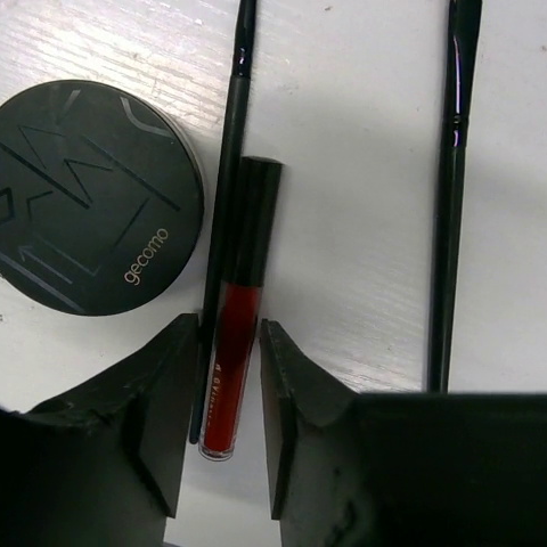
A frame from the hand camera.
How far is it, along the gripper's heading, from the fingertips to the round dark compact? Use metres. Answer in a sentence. Only counting the approach direction, the round dark compact is forward of the fingertip plane by 0.01 m.
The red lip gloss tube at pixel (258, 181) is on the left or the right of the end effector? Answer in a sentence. Horizontally, the red lip gloss tube is offset from the gripper to the right.
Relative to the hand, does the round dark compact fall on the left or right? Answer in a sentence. To grasp the round dark compact, the jaws have to slide left.
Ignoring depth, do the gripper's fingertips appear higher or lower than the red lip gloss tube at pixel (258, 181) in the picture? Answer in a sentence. The gripper's fingertips are lower in the picture.
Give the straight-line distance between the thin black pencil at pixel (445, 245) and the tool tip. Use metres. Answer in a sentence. The distance separating the thin black pencil at pixel (445, 245) from the fingertips is 0.08 m.
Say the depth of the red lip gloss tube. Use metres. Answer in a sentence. In this image, the depth of the red lip gloss tube is roughly 0.13 m.
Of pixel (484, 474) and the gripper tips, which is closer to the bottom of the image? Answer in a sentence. Pixel (484, 474) is closer to the bottom edge than the gripper tips.
